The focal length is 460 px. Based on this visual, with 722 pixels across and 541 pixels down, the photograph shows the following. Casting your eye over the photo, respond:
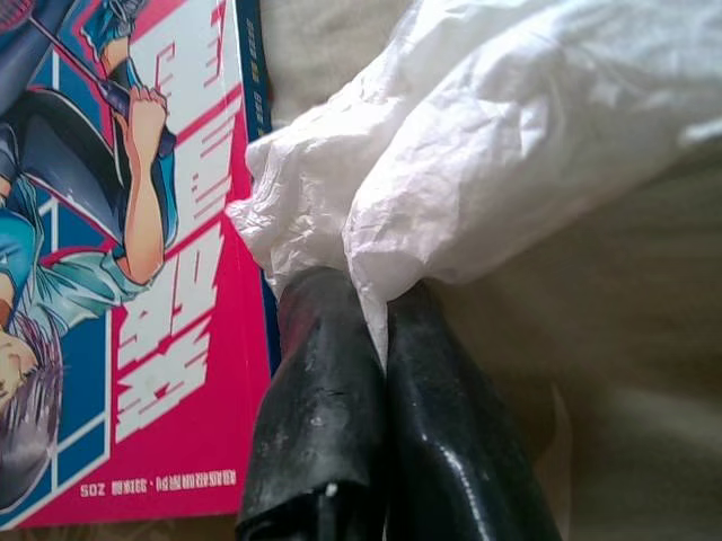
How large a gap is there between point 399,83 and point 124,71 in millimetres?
99

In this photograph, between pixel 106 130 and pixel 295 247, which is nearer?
pixel 295 247

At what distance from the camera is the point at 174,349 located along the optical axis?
12.1cm

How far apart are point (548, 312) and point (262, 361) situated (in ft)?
0.22

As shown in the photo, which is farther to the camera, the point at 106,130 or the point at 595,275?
the point at 106,130

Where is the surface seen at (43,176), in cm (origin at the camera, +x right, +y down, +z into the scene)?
(-10.3, -3.0, 14.5)

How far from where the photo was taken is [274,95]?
13.5 centimetres

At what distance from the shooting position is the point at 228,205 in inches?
4.81

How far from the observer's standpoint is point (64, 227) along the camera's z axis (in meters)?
0.14

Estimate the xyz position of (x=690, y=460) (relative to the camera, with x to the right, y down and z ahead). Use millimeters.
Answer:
(71, 41, 97)

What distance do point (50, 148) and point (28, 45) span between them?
44 mm

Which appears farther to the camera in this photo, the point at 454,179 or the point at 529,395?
the point at 529,395

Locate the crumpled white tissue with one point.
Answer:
(508, 148)

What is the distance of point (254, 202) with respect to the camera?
0.402ft

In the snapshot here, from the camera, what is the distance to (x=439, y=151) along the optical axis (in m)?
0.07

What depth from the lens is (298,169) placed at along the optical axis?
11.2 centimetres

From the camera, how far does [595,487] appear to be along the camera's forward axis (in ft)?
0.33
